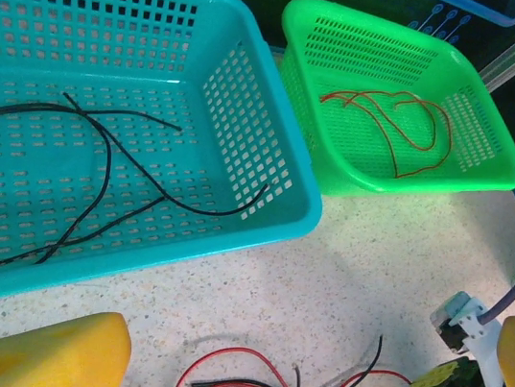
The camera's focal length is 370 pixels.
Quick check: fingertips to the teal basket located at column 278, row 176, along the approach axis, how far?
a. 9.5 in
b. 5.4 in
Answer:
a
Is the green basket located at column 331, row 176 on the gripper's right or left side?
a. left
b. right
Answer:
b
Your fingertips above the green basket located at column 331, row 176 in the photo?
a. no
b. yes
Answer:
a
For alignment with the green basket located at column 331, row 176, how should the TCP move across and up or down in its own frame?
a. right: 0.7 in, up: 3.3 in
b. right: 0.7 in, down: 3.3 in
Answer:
b
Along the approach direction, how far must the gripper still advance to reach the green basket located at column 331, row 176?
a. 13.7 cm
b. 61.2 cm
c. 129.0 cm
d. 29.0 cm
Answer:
d
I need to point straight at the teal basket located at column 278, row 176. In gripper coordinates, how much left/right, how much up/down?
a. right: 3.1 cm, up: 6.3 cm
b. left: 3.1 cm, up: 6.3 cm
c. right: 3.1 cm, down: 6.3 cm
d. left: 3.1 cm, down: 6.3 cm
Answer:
d
